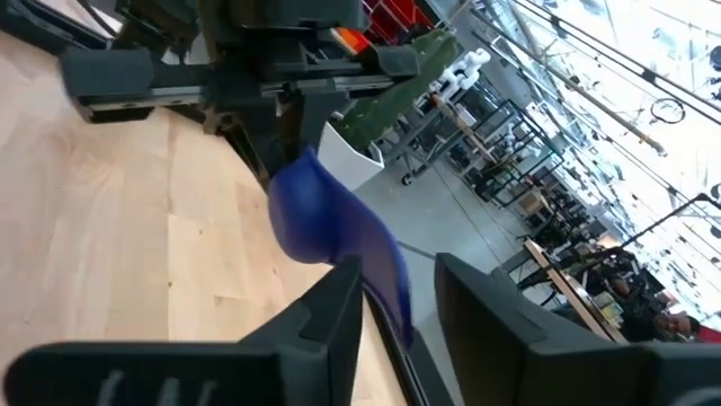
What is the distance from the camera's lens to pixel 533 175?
5022 millimetres

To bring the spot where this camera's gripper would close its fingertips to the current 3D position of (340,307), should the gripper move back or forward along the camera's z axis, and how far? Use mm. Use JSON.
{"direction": "back", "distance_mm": 39}

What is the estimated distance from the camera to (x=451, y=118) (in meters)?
3.641

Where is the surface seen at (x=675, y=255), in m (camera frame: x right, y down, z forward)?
(3.097, 0.505, 3.568)

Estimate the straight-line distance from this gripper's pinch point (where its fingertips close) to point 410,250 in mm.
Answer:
2952

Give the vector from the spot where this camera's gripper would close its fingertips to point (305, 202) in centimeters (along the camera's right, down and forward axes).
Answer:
(-3.6, -1.9, 5.6)

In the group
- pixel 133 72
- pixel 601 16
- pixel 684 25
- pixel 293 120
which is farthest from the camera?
pixel 601 16

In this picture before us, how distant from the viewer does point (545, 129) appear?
192.20 inches

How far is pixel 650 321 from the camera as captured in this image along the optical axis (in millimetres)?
2124

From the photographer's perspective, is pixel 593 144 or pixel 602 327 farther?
pixel 593 144

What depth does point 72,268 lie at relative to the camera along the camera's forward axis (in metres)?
0.289

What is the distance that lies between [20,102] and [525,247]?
2.532 meters

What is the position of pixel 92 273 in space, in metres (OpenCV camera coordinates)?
(-0.223, 0.057, 0.298)

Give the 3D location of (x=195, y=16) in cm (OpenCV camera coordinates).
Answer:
(-20.7, -23.3, 44.7)

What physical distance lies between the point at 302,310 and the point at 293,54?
0.156m

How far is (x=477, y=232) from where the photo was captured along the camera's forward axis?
477.4 cm

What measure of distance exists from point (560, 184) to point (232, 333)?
17.442 ft

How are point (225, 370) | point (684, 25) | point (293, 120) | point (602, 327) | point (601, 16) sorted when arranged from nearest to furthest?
point (225, 370) < point (293, 120) < point (602, 327) < point (684, 25) < point (601, 16)

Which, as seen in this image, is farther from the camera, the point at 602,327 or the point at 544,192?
the point at 544,192

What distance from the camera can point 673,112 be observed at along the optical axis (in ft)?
12.636

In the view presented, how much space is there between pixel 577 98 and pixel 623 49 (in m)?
0.720

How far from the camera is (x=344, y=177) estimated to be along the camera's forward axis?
0.563 metres

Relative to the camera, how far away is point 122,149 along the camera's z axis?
16.08 inches

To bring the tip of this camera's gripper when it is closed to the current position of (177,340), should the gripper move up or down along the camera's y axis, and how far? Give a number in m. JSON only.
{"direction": "down", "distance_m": 0.098}

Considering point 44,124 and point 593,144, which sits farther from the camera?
point 593,144

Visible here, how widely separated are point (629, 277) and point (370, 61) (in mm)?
2810

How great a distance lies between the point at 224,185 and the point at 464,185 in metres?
5.261
